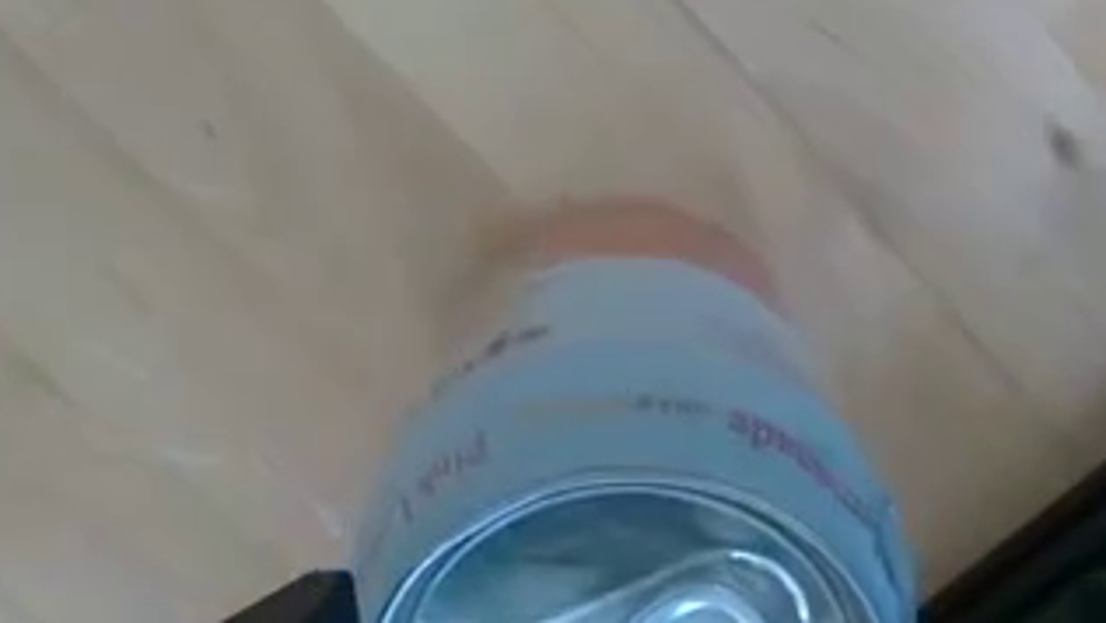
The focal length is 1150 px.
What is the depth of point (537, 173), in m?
0.22
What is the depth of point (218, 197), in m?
0.22
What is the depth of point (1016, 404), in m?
0.23
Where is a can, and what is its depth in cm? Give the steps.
Location: (638, 579)
Edges: (355, 565), (908, 565)
Apparent size = 908 - 355 = 553 px
True size ~ 6.0 cm
Depth = focal length * true size / apparent size = 1150 * 6.0 / 553 = 12.5 cm
